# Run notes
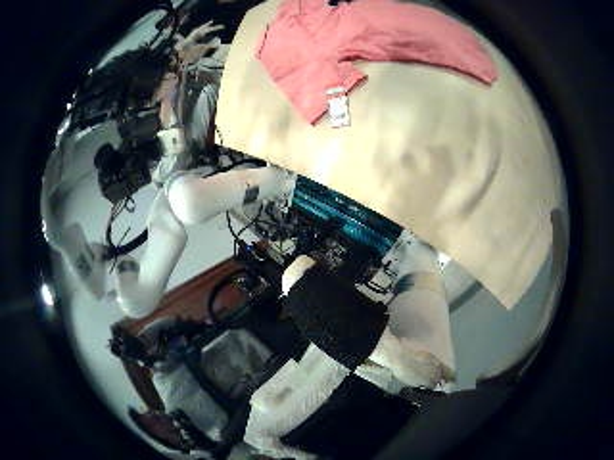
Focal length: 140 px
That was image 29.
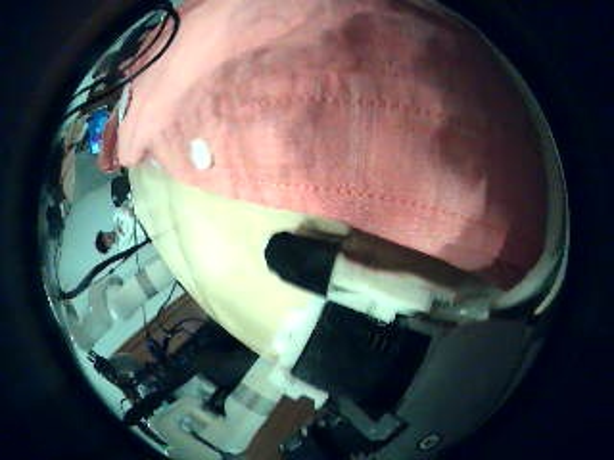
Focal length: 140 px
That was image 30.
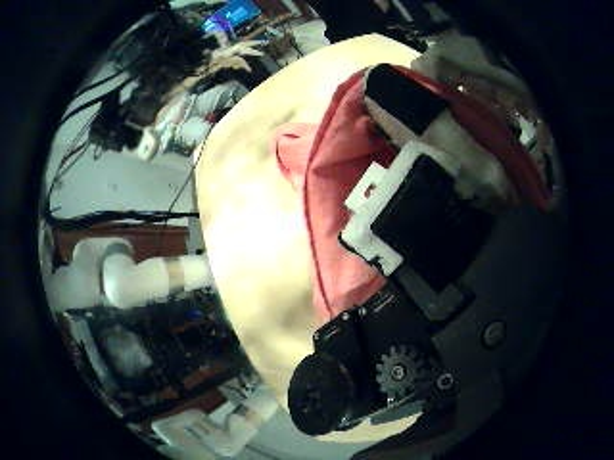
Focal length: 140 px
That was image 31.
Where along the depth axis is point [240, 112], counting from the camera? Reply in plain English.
I'd say 0.331m.
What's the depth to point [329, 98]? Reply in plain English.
Its depth is about 0.220m.
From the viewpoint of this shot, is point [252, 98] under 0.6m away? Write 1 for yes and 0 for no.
1
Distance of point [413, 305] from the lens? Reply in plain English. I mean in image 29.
Roughly 0.150m from the viewpoint.
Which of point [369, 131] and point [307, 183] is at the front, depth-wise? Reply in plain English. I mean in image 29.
Looks like point [369, 131].
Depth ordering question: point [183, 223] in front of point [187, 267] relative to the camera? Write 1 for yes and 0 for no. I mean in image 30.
1
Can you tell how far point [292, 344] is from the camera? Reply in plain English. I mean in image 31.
Roughly 0.230m.
